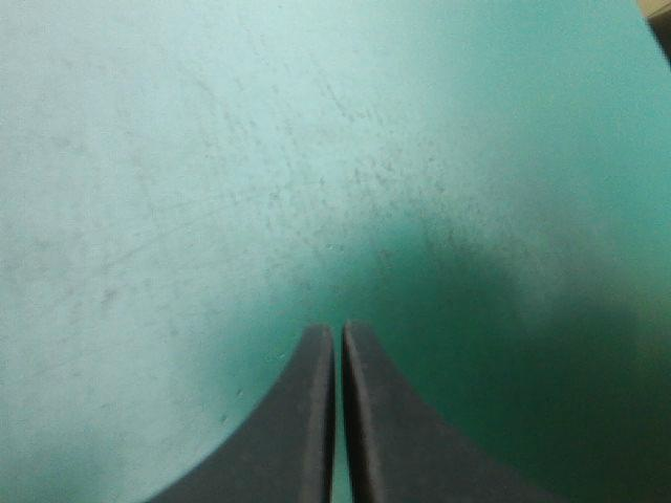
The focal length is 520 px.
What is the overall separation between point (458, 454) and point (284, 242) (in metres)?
0.256

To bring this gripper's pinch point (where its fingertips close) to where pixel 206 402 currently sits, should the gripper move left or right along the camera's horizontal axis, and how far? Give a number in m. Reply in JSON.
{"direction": "left", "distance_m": 0.063}

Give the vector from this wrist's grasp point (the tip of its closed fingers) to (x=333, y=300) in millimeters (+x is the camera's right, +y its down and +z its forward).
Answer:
(0, 14, 198)

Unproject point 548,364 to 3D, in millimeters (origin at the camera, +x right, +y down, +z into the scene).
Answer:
(160, 102, 386)

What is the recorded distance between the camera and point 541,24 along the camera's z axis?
1.970ft

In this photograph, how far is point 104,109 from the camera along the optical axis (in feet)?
0.979

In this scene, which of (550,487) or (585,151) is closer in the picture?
(550,487)

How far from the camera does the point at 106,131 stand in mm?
293

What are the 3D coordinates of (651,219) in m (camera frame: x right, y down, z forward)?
(0.334, -0.006, 0.547)

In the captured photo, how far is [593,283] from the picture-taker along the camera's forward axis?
1.491ft

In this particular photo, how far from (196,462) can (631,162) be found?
1.780ft

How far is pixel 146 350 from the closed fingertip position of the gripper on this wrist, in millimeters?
163

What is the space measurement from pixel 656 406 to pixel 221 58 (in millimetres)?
435

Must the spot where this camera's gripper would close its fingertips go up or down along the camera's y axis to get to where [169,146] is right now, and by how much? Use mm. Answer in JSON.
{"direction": "up", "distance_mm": 79}

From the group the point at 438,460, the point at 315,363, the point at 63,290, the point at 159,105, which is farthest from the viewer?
the point at 159,105

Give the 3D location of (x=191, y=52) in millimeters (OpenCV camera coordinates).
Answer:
(-93, -115, 347)

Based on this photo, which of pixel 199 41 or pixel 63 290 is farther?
pixel 199 41

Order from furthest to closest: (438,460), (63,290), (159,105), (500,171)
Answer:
(500,171) → (159,105) → (63,290) → (438,460)

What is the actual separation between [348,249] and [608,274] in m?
0.272

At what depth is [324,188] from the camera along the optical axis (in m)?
0.354

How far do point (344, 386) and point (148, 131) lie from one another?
24.1cm

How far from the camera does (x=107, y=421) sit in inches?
9.09

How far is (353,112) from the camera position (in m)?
0.402

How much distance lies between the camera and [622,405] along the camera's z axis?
406 mm

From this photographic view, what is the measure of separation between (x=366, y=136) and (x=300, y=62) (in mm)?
76

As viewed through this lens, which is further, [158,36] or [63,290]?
[158,36]

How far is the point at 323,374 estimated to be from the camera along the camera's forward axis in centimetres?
9.3
